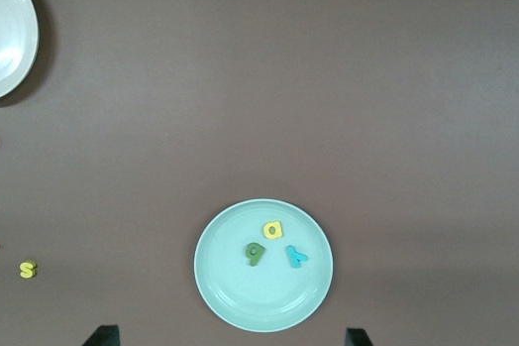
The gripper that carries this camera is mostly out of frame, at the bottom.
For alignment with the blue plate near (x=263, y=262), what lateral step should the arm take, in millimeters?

19 millimeters right

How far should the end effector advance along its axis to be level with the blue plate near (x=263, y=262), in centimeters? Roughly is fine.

40 centimeters

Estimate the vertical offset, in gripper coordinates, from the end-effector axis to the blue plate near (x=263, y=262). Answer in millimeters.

84 millimeters down

